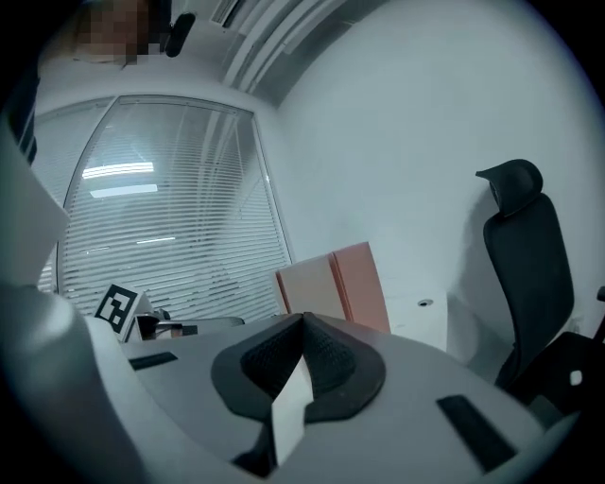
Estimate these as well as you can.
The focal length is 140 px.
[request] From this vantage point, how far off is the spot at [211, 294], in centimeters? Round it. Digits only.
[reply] 50
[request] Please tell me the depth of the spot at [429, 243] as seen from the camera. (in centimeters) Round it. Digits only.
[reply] 51
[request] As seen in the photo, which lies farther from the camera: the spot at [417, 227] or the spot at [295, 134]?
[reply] spot at [295, 134]
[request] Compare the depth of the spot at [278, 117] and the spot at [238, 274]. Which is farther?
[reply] spot at [278, 117]
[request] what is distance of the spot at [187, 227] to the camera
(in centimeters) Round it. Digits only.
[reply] 51
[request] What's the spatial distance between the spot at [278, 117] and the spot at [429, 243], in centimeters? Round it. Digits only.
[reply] 158
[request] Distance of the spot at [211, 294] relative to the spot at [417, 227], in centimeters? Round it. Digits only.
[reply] 93
